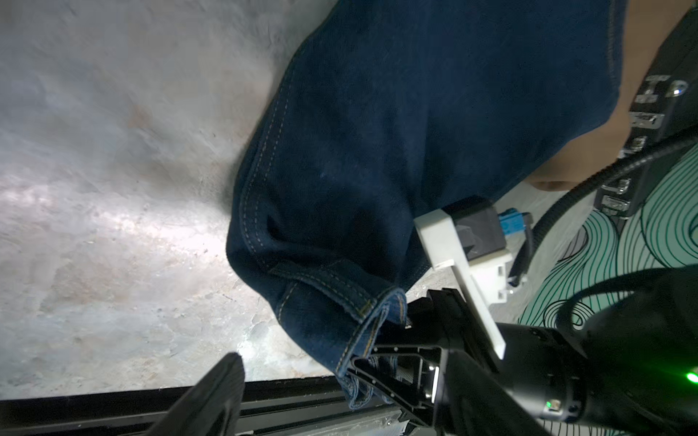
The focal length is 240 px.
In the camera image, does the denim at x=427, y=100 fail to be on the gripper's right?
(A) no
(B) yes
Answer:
A
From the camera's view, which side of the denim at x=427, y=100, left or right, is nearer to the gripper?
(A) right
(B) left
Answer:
B
